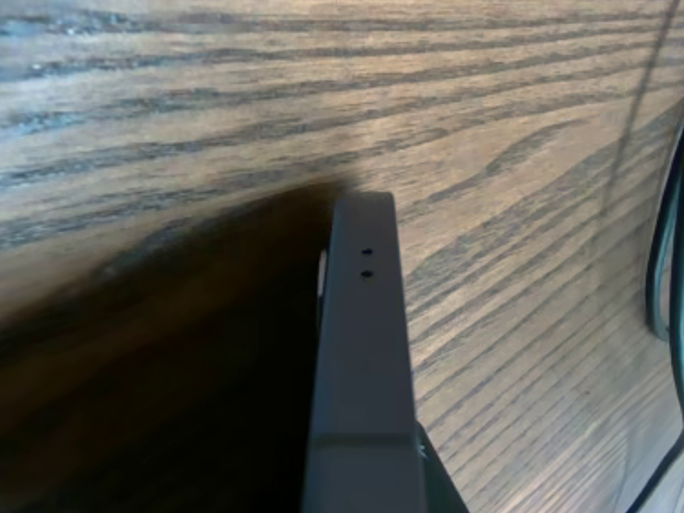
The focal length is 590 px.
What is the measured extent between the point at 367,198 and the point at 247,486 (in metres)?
0.048

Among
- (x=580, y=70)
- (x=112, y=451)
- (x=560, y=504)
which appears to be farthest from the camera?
(x=560, y=504)

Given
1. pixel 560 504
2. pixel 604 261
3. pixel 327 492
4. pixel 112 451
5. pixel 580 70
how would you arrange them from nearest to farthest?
pixel 327 492 → pixel 112 451 → pixel 580 70 → pixel 604 261 → pixel 560 504

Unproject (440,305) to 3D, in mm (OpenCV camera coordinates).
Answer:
(19, 9, 111)

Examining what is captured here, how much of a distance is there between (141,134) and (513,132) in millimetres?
70

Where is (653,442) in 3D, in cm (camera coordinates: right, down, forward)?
(16.1, 9.6, 30.1)

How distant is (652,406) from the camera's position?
269 mm

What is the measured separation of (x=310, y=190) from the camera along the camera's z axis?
0.079 metres

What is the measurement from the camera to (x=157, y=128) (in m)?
0.062

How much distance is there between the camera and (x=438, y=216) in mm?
101

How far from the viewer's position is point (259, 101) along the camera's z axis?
0.069 meters

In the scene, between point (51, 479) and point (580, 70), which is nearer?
point (51, 479)

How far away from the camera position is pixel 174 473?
8.1 centimetres

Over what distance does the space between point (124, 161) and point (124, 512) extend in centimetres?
4.6

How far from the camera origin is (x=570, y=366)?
0.174 m

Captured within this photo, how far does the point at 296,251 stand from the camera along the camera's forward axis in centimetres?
8.1

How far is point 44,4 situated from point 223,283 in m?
0.036

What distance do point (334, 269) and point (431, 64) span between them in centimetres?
3.6

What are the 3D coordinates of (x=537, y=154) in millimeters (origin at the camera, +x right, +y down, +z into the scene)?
(39, -20, 115)

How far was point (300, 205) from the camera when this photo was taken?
0.078 meters

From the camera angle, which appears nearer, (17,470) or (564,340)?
(17,470)

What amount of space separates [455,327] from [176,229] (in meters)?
0.067

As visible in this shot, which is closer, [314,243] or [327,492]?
[327,492]
